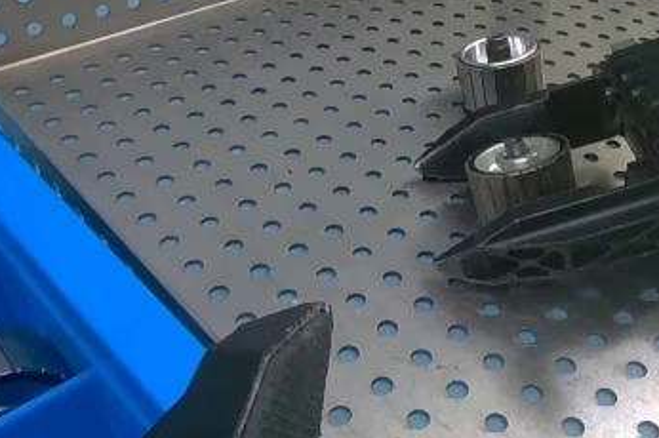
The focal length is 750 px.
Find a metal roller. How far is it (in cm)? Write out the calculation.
Location: (519, 170)
Edges: (472, 190), (569, 151)
Apparent size = √((569 − 472)² + (190 − 151)²) = 105 px
Actual size ≈ 3.4 cm
Distance from the camera = focal length × actual size ÷ apparent size = 750 × 3.4 ÷ 105 = 24.3 cm
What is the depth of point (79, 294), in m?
0.141
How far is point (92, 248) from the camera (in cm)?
15.0
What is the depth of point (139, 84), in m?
0.314
